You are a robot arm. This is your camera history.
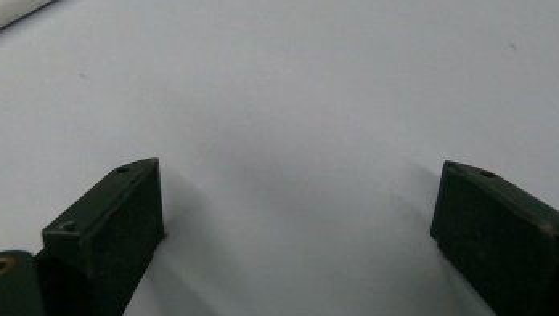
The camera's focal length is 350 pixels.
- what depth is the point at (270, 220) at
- 0.105 meters.
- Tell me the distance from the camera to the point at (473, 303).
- 0.095 meters.
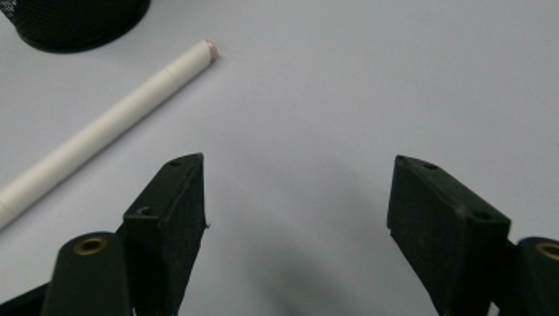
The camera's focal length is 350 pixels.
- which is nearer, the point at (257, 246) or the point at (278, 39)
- The point at (257, 246).
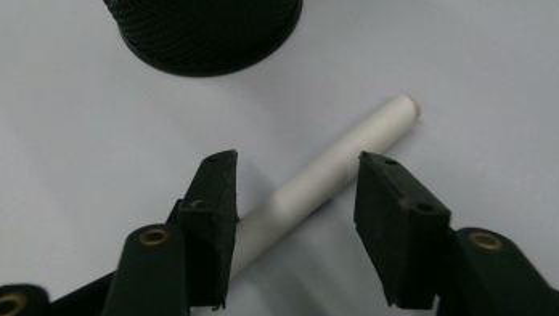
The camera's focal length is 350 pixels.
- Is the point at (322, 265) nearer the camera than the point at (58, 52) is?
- Yes.
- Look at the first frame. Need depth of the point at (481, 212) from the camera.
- 0.075 meters.
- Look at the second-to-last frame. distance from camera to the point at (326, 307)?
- 0.130 meters.
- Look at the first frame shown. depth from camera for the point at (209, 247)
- 0.101 meters.
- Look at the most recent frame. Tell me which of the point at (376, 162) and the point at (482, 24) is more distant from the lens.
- The point at (482, 24).
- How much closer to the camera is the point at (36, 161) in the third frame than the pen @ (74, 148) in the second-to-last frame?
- 0.027 meters.
